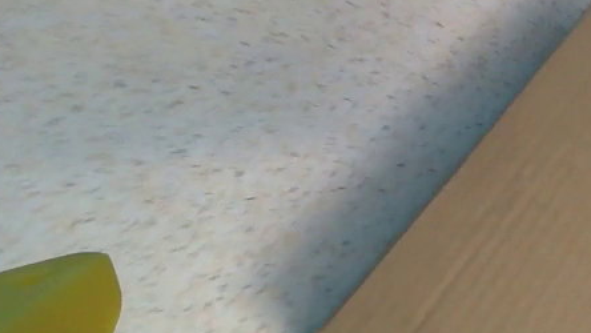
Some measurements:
Prompt: how far ahead of the gripper tips is the paper box at pixel (578, 227) along its axis
Response: Around 123 mm forward.

Prompt: Q: lateral offset of the paper box at pixel (578, 227) from the end effector's fingertips.
Response: My estimate is 98 mm right.

